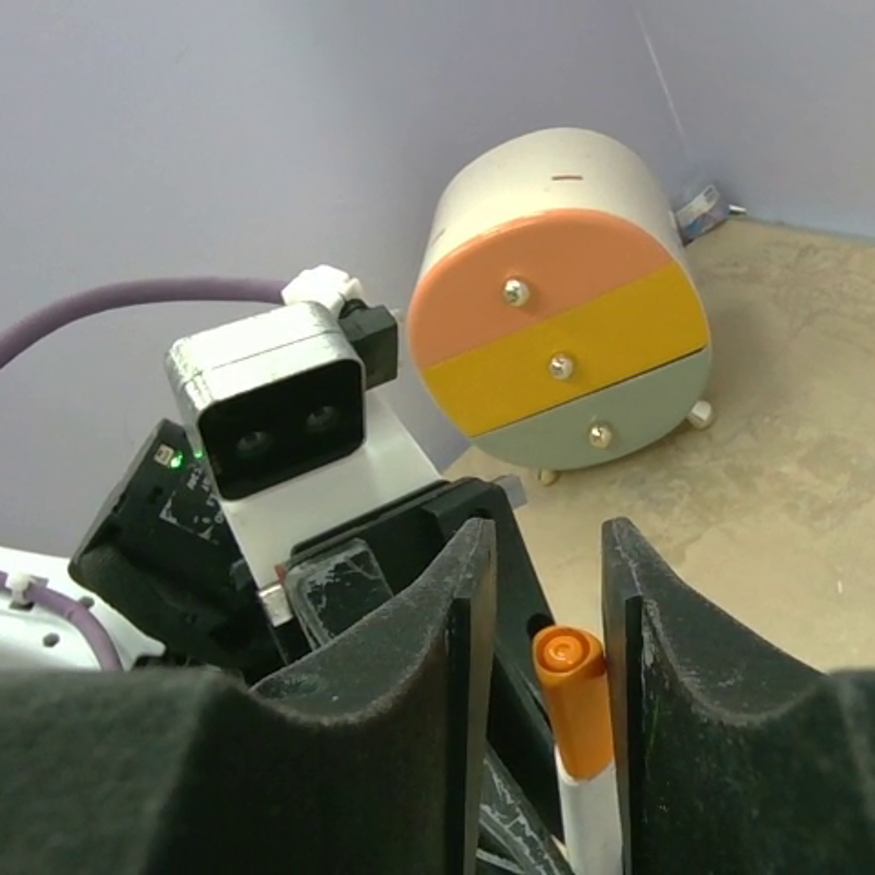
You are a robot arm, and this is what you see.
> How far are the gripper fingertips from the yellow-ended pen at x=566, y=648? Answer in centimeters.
2.4 cm.
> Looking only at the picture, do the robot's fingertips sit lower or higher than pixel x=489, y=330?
Lower.
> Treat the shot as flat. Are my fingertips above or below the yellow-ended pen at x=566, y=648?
Above.
